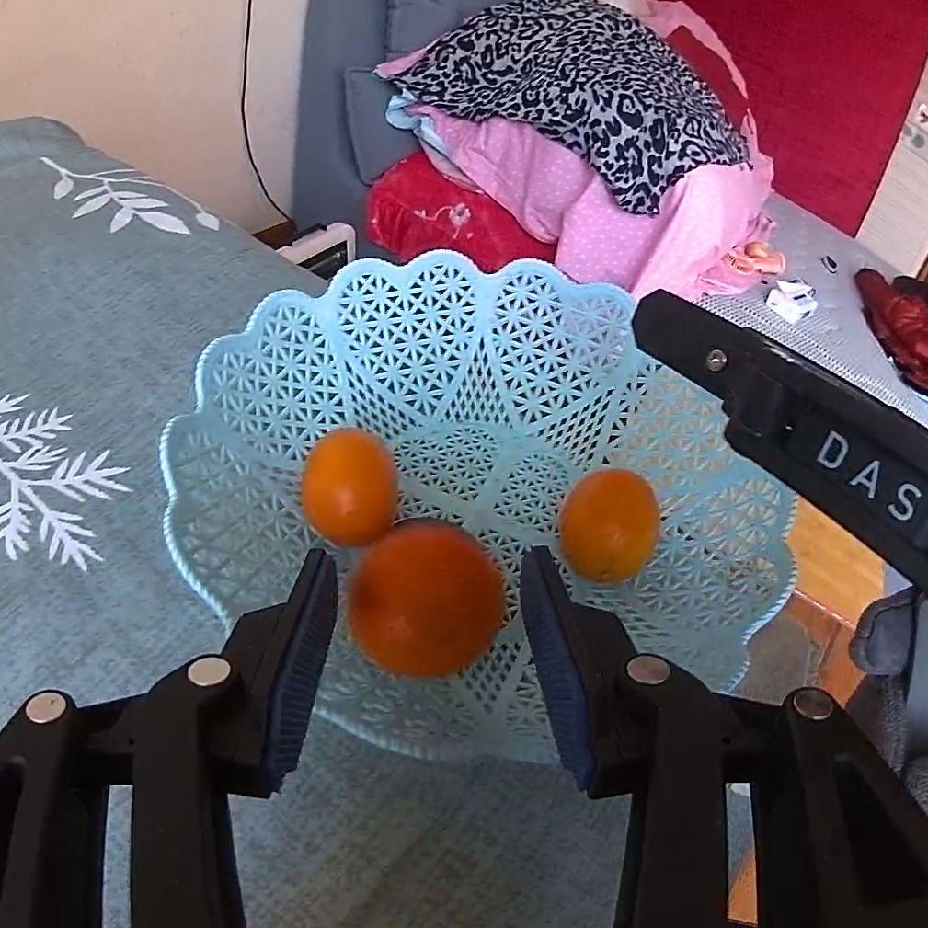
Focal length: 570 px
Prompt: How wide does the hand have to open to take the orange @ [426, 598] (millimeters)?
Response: 43 millimetres

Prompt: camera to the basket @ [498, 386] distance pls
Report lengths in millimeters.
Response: 262 millimetres

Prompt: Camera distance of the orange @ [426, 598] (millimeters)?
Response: 143 millimetres

